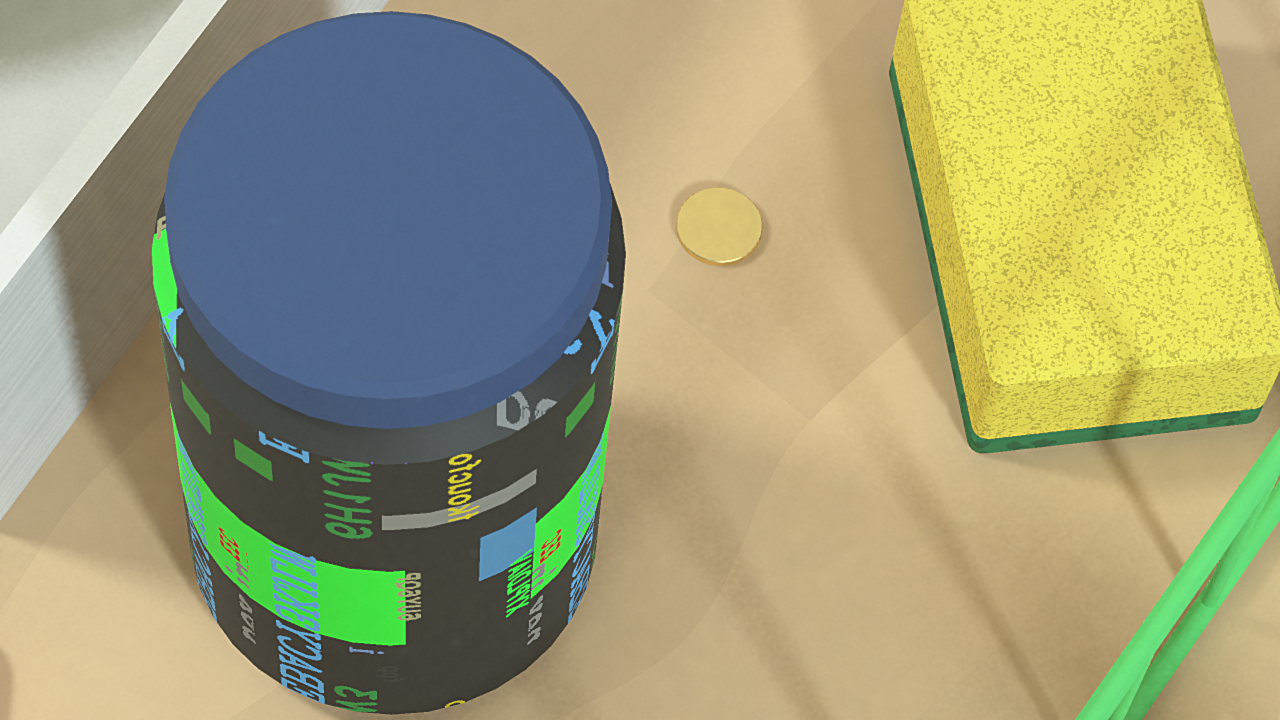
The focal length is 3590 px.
What depth does the camera see the sponge at pixel (1085, 218) at?
a: 35 centimeters
b: 17 centimeters
c: 73 centimeters
d: 8 centimeters
Answer:
c
What depth does the camera see the jar at pixel (390, 356) at?
a: 41 centimeters
b: 59 centimeters
Answer:
b
What depth does the camera see the spot at pixel (1018, 314) at?
a: 72 centimeters
b: 144 centimeters
Answer:
a
What depth does the camera see the spot at pixel (693, 148) at?
a: 77 centimeters
b: 40 centimeters
Answer:
a
